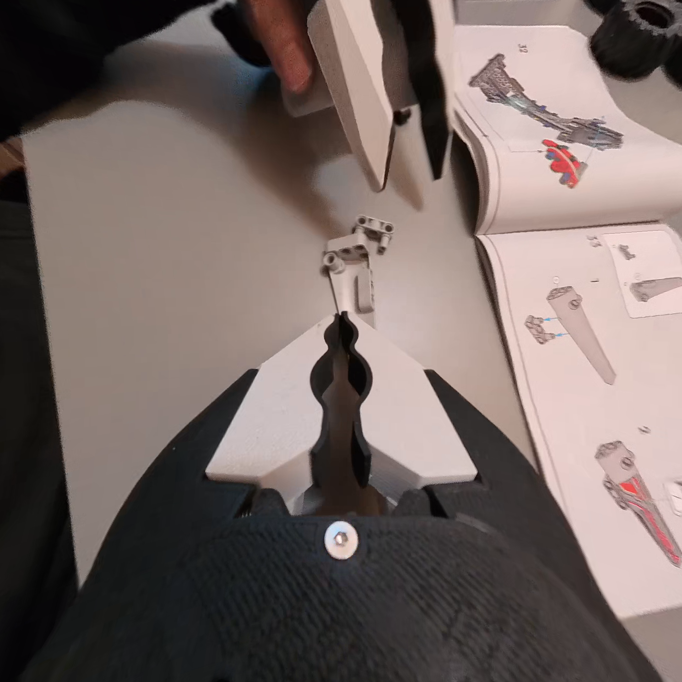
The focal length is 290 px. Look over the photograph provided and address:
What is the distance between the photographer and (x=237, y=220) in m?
0.169

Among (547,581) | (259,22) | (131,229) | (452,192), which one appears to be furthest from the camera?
(452,192)

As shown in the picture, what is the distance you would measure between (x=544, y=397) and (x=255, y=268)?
0.171 m

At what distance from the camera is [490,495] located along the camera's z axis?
0.060 m

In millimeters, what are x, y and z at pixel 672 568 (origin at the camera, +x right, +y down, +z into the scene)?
(155, 106, 133)

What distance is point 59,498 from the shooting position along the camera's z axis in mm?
152

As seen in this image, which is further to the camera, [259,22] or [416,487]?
[259,22]

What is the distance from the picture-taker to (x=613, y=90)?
0.718 ft

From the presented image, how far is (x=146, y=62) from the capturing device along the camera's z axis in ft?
0.634

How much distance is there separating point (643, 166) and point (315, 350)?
0.219 metres

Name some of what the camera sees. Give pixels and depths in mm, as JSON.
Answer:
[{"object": "grey tapered panel", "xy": [352, 284], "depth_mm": 163}, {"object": "small grey connector", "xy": [373, 228], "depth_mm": 165}]

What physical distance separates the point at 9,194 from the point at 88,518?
9.77 inches

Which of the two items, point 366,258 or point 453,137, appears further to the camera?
point 453,137

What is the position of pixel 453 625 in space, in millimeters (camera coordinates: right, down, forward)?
(16, 41, 41)

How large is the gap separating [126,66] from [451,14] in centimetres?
20.5

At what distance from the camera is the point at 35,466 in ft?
0.490

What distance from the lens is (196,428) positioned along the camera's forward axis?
0.074 metres

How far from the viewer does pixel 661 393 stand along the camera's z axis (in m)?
0.156
